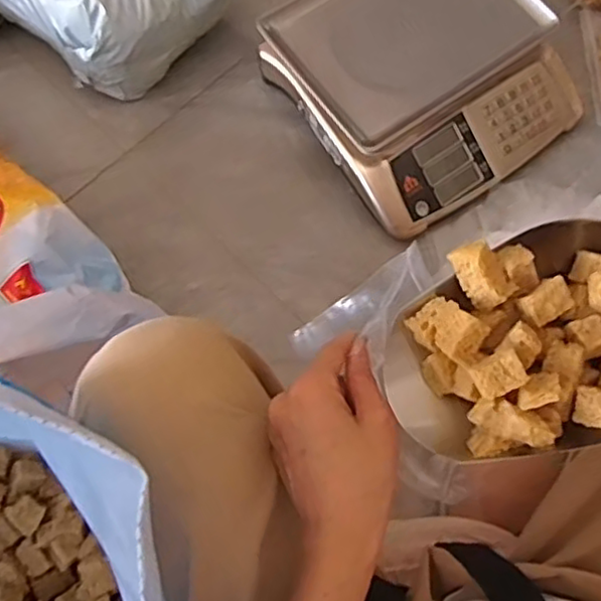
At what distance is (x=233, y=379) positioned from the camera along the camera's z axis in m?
0.399

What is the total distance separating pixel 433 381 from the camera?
14.68 inches

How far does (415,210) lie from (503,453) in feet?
1.825

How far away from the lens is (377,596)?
22.04 inches

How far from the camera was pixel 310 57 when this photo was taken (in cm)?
84.9

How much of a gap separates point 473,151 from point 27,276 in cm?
56.2

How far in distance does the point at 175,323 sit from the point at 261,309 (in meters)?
0.464

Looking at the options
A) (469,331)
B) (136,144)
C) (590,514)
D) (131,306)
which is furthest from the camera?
(136,144)

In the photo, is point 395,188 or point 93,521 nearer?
point 93,521

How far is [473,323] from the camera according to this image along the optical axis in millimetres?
346

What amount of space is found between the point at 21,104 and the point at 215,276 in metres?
0.393

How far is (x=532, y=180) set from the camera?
0.910 metres

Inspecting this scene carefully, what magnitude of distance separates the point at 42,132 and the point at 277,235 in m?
0.368

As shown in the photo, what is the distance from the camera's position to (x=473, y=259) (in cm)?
35.6

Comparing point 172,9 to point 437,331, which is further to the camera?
point 172,9

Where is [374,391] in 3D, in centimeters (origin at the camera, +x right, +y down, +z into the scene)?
(4.3, 5.3, 38.7)

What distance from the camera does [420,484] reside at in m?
0.381

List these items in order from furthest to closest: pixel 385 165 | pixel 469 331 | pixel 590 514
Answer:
pixel 385 165 → pixel 590 514 → pixel 469 331

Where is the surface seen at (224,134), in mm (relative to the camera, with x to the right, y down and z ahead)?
(-105, -232, 954)

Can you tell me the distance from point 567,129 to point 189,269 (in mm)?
536

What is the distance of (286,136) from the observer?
37.11 inches

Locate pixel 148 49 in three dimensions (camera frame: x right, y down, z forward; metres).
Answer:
(-0.196, -0.325, 0.893)

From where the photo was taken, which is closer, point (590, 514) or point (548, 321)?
point (548, 321)
